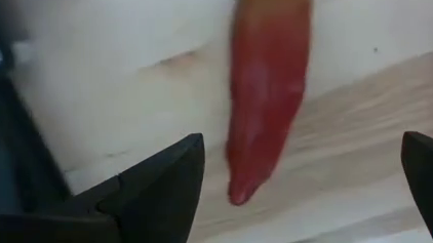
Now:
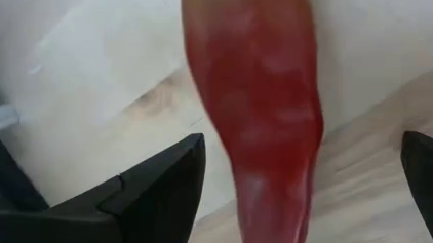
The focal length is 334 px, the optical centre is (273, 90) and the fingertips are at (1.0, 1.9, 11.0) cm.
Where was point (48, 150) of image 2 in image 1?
[58, 86]
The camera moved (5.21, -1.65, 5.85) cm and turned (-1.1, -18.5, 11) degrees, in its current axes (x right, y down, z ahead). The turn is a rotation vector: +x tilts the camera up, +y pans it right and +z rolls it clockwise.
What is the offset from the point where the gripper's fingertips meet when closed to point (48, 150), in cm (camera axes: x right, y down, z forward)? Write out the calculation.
In image 1: (58, 86)
Lens distortion: small
With the camera's turn undone = (58, 86) rotated by (1.1, 18.5, -11) degrees = (190, 107)
Shift in x = 190 - 48 = 142 px
Pixels from centre = 190 - 273 = -83 px
Depth = (focal length * move right - pixels from centre * move ahead) / shift = (334 * 5.21 - (-83) * 5.85) / 142 = (1740.14 - (-485.55)) / 142 = 2225.69 / 142 = 15.7 cm
Right of the camera = (x - centre x) * depth / focal length = (48 - 273) * 15.7 / 334 = -10.6 cm
Down from the camera = (y - centre y) * depth / focal length = (150 - 90) * 15.7 / 334 = 2.8 cm
Offset = (right, down, depth) - fingertips = (-10.6, 2.8, 15.7) - (1.0, 1.9, 11.0) = (-11.6, 0.9, 4.7) cm
Between the fingers? no
